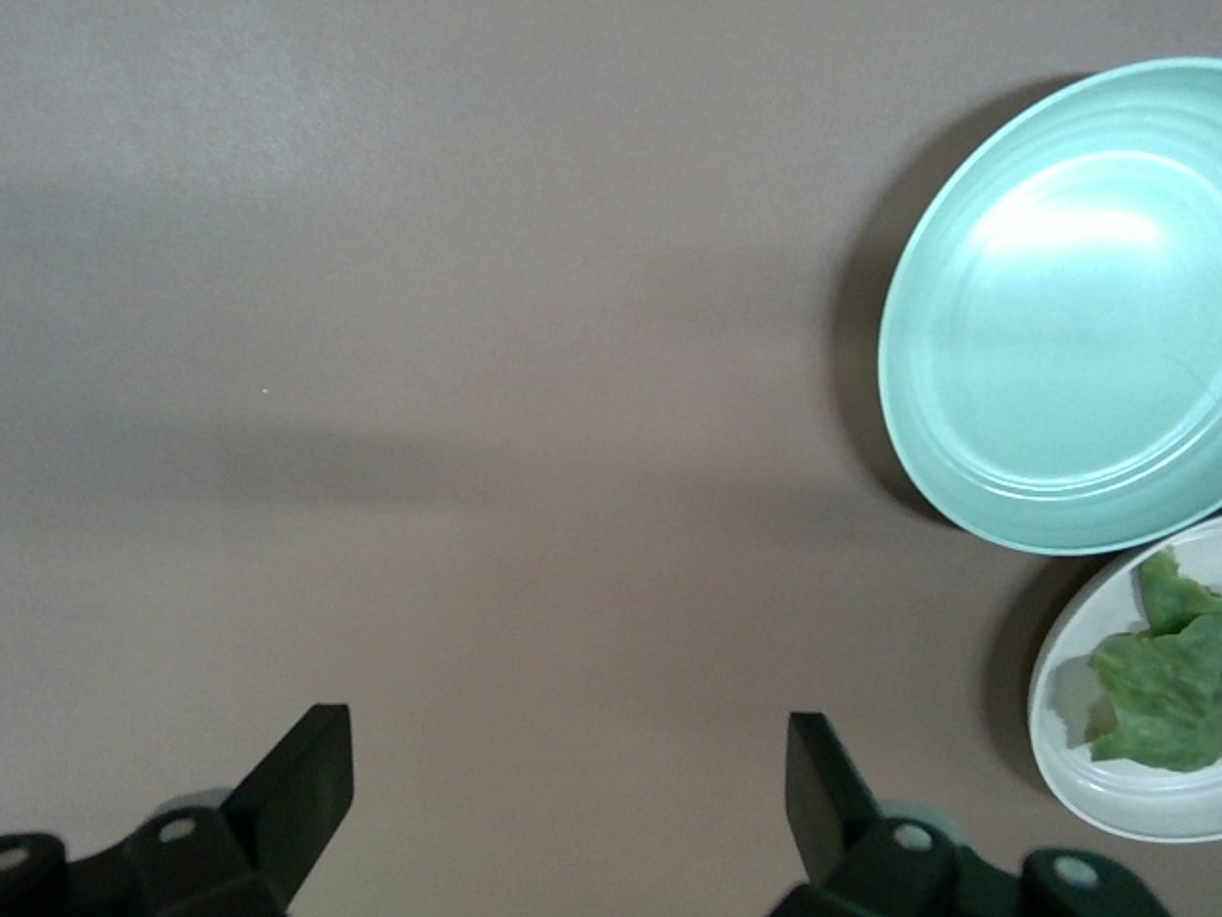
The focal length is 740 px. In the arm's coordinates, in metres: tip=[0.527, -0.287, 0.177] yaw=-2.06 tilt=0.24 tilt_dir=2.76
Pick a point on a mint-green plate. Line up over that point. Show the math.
Mint-green plate: pixel (1051, 348)
Where the gripper would land: (583, 474)
Gap right in the image ≈ 0.205 m
Gap up in the image ≈ 0.055 m
Image right, in the arm's axes = (cos(yaw), sin(yaw)) = (cos(-2.06), sin(-2.06)) = (-0.470, -0.883)
Image up, in the arm's axes = (-sin(yaw), cos(yaw)) = (0.883, -0.470)
Move = gap right · image right + gap up · image up = 0.205 · (-0.470, -0.883) + 0.055 · (0.883, -0.470) = (-0.048, -0.207) m
Goal = tip + move = (0.527, -0.287) + (-0.048, -0.207) = (0.479, -0.494) m
Distance to move = √((-0.048)² + (-0.207)²) = 0.212 m
Lined up to begin with (within 0.02 m)? 0.212 ≥ 0.02, so no
